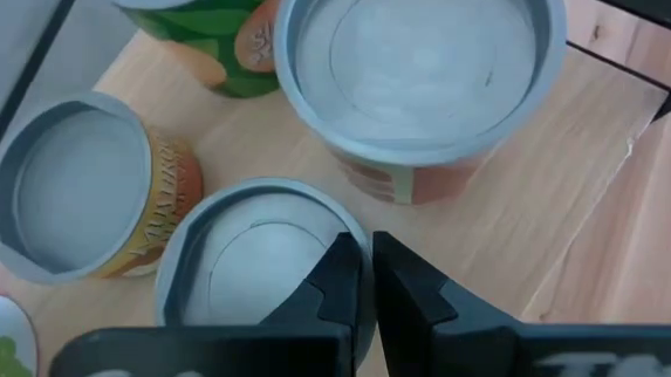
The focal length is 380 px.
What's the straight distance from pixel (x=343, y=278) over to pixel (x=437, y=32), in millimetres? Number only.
57
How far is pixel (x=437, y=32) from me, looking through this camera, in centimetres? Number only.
8.4
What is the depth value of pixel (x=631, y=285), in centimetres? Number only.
24.3
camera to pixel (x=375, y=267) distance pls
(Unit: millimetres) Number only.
92
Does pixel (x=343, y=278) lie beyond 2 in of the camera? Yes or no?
yes
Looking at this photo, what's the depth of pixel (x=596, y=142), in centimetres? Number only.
12.5
